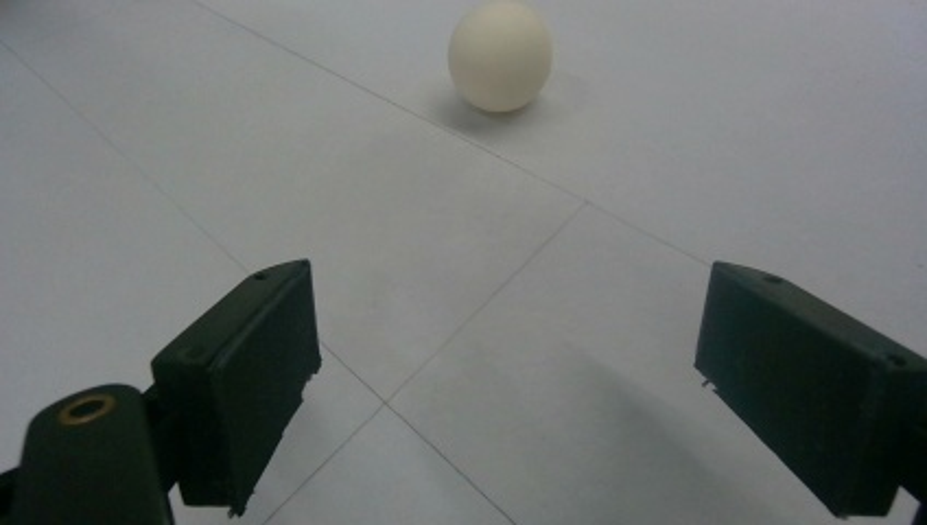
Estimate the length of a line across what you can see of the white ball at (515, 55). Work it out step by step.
Actual size ~ 3.8 cm
Edge pixels: (449, 55), (552, 55)
Size in pixels = 552 - 449 = 103 px
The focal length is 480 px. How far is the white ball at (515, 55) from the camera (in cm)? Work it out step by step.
Distance = focal length * actual size / size in pixels = 480 * 3.8 / 103 = 17.7 cm
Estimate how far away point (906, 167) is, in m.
0.164
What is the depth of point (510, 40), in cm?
16.5
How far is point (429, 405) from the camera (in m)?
0.121
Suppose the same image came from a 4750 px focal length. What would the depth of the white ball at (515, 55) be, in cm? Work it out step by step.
Distance = focal length * actual size / size in pixels = 4750 * 3.8 / 103 = 175.2 cm
